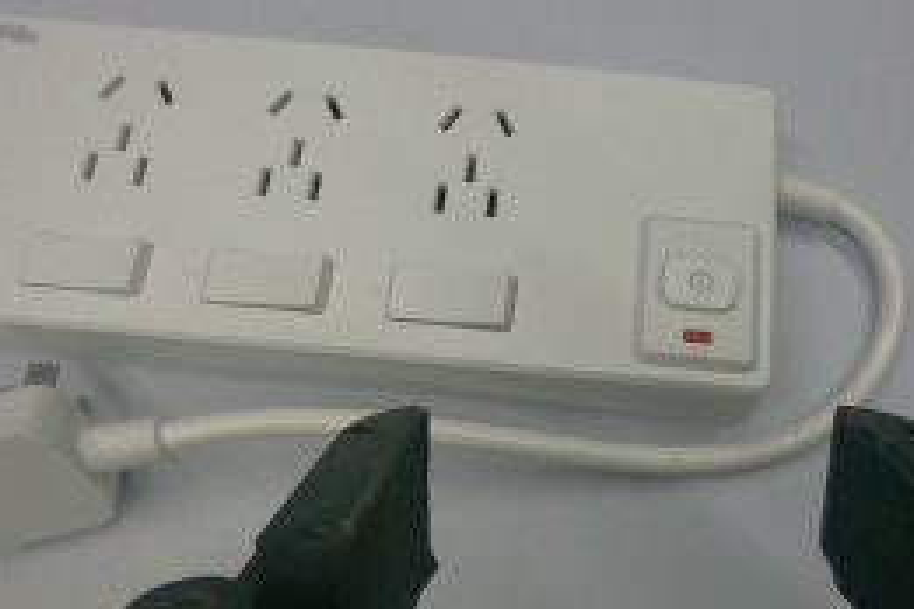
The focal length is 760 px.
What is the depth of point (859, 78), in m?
0.227
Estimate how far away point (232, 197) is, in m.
0.188
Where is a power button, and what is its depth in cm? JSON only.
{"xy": [702, 278], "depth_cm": 17.9}
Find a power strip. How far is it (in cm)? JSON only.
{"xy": [355, 215], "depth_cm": 18.6}
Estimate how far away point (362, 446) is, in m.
0.088
